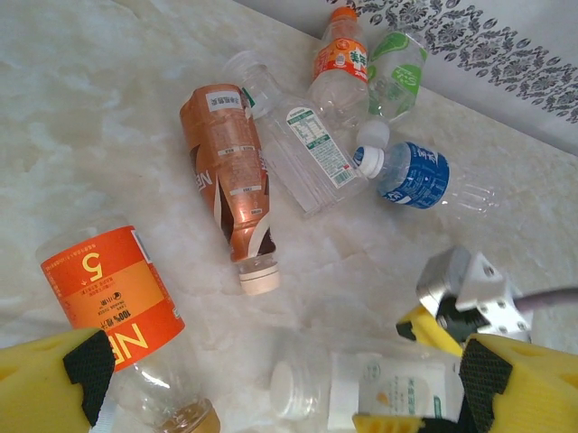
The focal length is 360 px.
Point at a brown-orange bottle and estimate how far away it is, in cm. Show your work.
Location: (230, 185)
Opposite edges: (209, 86), (261, 292)
Size in pixels = sqrt((261 - 209)^2 + (292 - 86)^2) = 212 px
Physical size: about 16.2 cm
Depth = focal length * physical size / size in pixels = 360 * 16.2 / 212 = 27.5 cm
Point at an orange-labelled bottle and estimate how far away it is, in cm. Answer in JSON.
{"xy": [108, 298], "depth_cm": 20.3}
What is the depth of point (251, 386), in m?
0.280
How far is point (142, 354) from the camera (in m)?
0.204
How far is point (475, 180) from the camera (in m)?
0.361
